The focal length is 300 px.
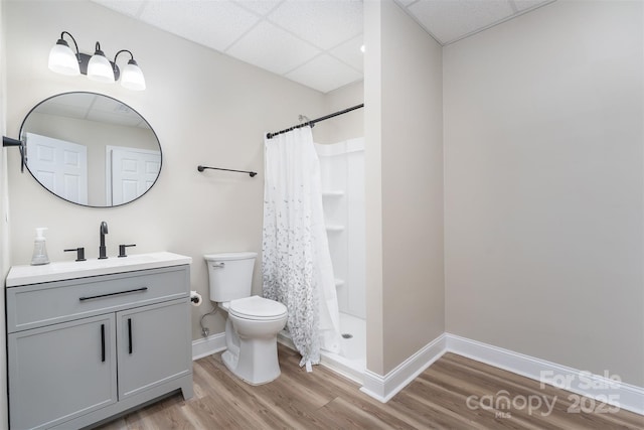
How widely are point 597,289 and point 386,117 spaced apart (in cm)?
163

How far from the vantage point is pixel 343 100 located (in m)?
3.17

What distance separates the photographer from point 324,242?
87.4 inches

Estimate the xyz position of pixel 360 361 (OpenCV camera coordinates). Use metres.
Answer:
(0.27, 1.04, 2.13)

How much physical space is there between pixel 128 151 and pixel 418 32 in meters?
2.19

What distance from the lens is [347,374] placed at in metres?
2.05

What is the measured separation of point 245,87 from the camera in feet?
8.59

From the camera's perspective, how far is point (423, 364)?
2.18 meters

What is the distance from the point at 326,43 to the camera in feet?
7.73

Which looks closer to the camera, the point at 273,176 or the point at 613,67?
the point at 613,67

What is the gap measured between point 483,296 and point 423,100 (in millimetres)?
1541

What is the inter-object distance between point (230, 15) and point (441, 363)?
288 centimetres

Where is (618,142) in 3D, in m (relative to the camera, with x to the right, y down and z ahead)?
(1.71, -0.42, 1.73)

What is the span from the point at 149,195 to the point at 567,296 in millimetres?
2847

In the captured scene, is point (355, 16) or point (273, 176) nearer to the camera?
point (355, 16)

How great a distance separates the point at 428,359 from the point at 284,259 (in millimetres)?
1325

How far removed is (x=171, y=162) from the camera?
2205 millimetres

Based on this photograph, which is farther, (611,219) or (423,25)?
(423,25)

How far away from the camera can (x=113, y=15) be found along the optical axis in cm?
196

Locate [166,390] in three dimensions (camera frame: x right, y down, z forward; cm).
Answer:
(-90, 101, 174)

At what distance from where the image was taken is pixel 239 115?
102 inches
